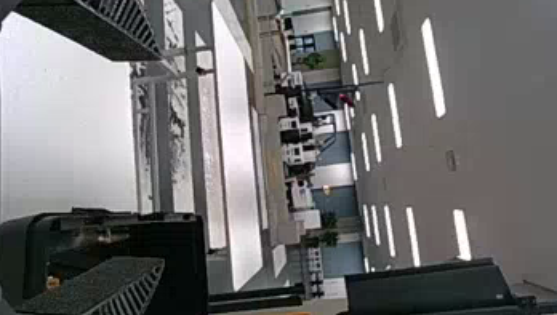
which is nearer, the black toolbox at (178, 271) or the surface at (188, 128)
black toolbox at (178, 271)
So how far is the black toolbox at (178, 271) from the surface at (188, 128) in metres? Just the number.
2.57
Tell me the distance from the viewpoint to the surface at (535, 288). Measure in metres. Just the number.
2.62
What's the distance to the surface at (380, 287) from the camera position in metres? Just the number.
1.62
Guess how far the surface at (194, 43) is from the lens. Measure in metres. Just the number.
3.47
